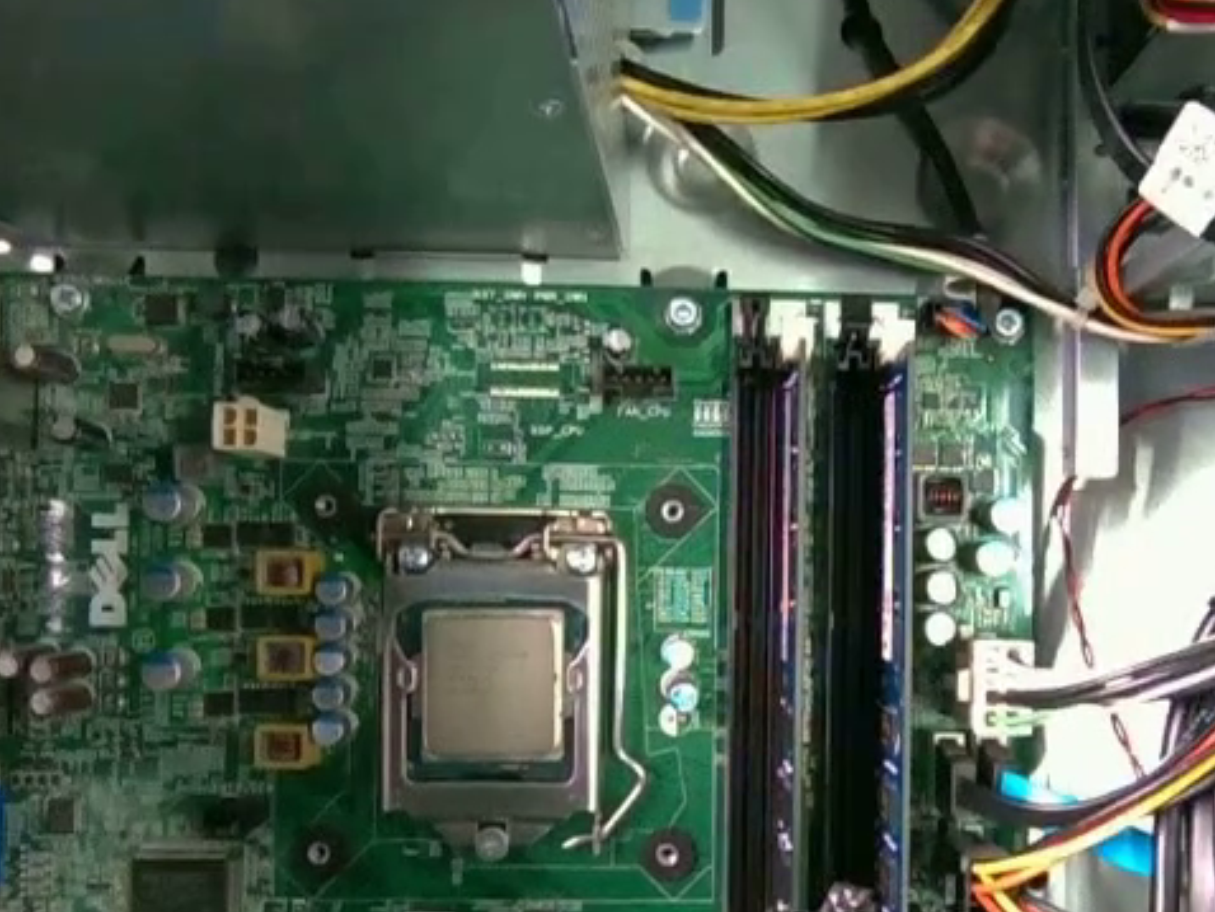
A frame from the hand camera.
est. length of the CPU socket at column 507, row 649 (cm): 7.3
the CPU socket at column 507, row 649 measured width (cm): 4.9
the motherboard at column 433, row 649 depth (cm): 21.3
